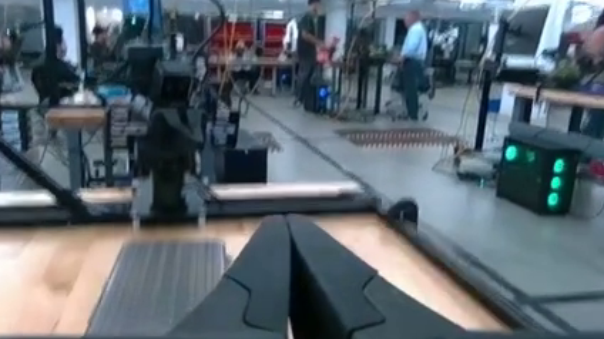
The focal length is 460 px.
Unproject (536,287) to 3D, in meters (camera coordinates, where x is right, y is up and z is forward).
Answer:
(1.107, -0.560, 2.330)

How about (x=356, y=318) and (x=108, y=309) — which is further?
(x=108, y=309)

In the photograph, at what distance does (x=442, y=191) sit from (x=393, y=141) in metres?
0.790

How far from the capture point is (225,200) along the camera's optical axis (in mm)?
846

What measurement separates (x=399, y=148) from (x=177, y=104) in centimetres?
378.2

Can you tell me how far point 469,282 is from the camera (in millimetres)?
598

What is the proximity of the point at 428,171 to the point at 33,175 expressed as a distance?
3534mm

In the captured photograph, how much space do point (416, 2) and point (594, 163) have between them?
7.576 ft

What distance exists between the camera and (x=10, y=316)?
0.461 m

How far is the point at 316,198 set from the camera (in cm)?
89.7

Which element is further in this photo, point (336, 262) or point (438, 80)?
point (438, 80)

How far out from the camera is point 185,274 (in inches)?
22.86

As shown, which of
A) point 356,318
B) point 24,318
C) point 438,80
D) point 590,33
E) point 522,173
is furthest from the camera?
point 438,80

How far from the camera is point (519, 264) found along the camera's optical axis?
100.39 inches

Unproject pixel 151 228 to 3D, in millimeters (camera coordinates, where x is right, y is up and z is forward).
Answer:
(-243, -95, 717)

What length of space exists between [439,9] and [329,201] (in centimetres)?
455.0

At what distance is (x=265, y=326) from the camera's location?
58mm

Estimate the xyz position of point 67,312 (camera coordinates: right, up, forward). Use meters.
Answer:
(-0.258, -0.158, 0.479)

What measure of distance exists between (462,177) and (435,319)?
13.286 feet

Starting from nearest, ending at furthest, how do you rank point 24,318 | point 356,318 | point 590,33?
point 356,318 < point 24,318 < point 590,33

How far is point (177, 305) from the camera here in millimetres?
506

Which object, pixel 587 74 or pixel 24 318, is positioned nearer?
pixel 24 318

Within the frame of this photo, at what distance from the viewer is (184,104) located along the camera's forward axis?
0.619m
